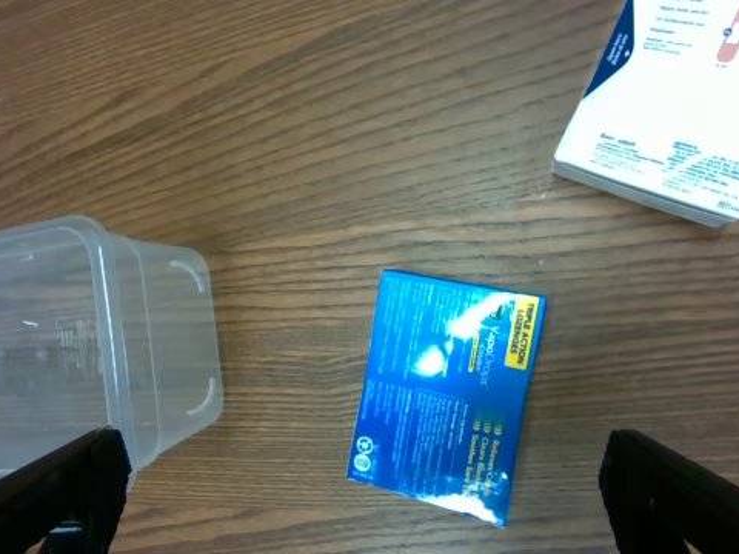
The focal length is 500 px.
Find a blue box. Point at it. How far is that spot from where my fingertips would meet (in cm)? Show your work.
Where the fingertips would meet: pixel (356, 458), depth ≈ 9.5 cm
Blue box: pixel (456, 330), depth ≈ 24.3 cm
Forward = object depth - fingertip depth = 24.3 - 9.5 = 14.8 cm
Right of the fingertips ≈ 4.8 cm
Down from the fingertips ≈ -0.8 cm
Total distance = √(forward² + right² + down²) = √(14.8² + 4.8² + (-0.8)²) = 15.6 cm
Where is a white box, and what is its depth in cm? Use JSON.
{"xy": [678, 130], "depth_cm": 20.6}
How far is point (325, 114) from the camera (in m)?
0.296
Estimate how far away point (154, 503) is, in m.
0.332
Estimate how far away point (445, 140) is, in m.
0.274
